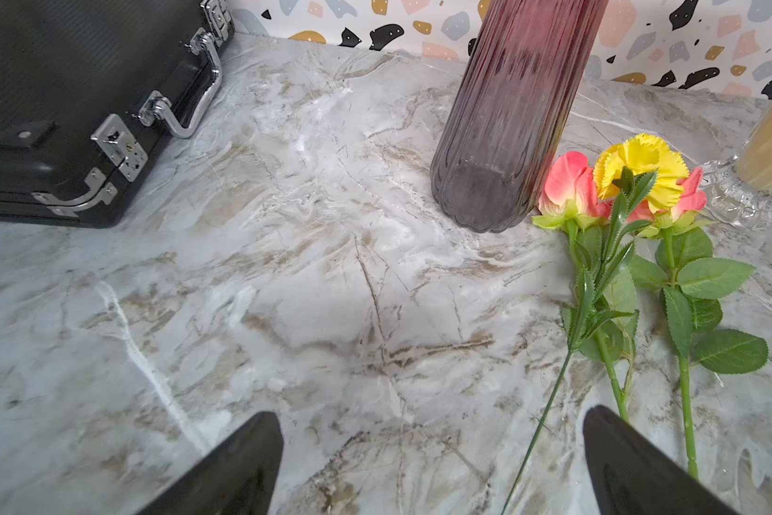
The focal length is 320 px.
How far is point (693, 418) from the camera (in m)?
0.229
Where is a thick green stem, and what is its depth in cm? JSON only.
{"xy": [569, 349], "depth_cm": 23.9}
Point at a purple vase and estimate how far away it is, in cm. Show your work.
Location: (494, 154)
Endpoints: (472, 56), (573, 98)
Span in the image = √((573 − 472)² + (98 − 56)²) = 109 px
Physical span ≈ 7.1 cm
Distance = focal length × physical span ÷ span in the image = 320 × 7.1 ÷ 109 = 20.8 cm
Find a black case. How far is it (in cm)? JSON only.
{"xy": [94, 21], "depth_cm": 27.9}
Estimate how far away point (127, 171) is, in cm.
24.6
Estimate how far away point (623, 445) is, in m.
0.075
